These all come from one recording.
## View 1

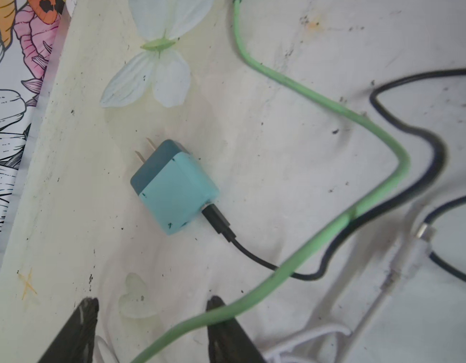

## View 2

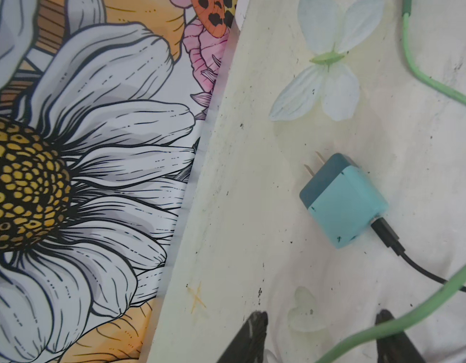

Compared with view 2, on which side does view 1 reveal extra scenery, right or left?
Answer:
right
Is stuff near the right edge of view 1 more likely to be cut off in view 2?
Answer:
yes
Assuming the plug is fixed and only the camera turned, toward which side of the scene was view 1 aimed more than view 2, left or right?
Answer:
right
